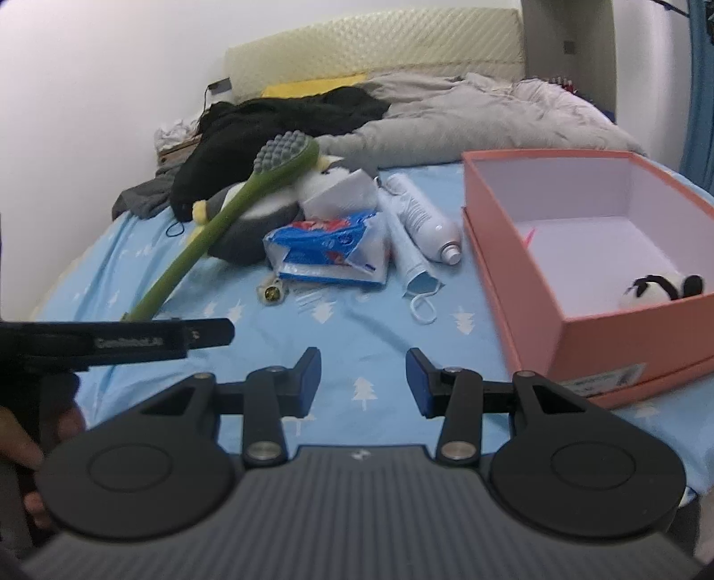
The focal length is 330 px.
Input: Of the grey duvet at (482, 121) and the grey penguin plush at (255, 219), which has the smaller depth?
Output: The grey penguin plush
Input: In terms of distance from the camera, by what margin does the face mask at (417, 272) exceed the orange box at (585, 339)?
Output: Approximately 20.7cm
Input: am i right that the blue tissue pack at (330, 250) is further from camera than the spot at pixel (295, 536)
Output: Yep
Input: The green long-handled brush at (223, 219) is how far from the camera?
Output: Approximately 44.9cm
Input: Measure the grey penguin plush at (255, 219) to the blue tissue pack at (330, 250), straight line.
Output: Approximately 14.3cm
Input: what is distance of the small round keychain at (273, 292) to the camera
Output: Approximately 41.4cm
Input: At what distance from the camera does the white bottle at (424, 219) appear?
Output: Approximately 43.3cm
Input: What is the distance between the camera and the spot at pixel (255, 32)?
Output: Approximately 162.7cm
